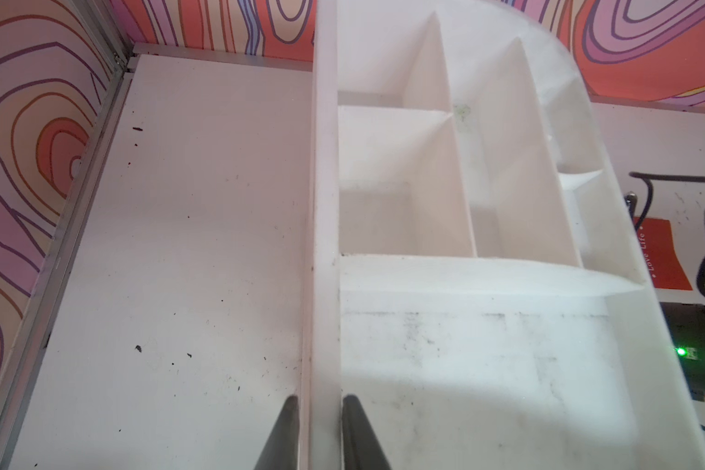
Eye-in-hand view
Would you say the white organizer at <483, 318> is left or right of the gripper? Answer: Right.
What forward advance puts the fingertips level with the white organizer at <483, 318>? Answer: About 6 centimetres.
